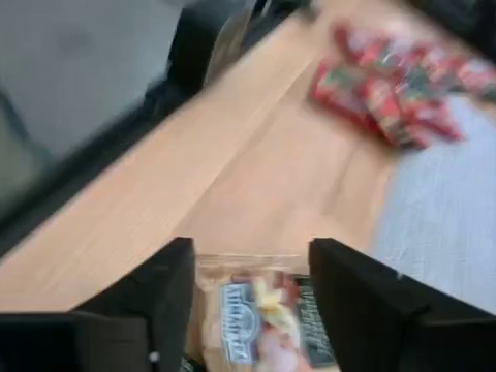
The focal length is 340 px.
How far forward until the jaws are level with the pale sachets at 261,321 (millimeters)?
Around 17 mm
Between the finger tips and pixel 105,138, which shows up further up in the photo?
Pixel 105,138
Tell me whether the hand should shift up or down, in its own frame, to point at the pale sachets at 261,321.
Down
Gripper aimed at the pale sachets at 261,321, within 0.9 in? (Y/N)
N
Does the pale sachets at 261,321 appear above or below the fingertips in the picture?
Below
